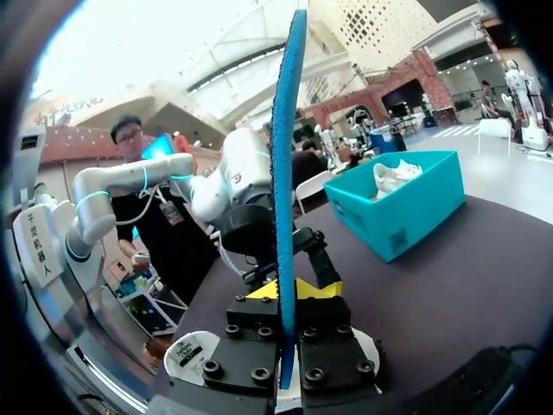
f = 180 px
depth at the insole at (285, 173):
0.06 metres
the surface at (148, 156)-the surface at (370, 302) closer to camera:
the surface at (370, 302)
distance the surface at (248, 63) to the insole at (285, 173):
8.20 metres
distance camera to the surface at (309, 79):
5.55 metres
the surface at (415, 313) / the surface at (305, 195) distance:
1.58 metres
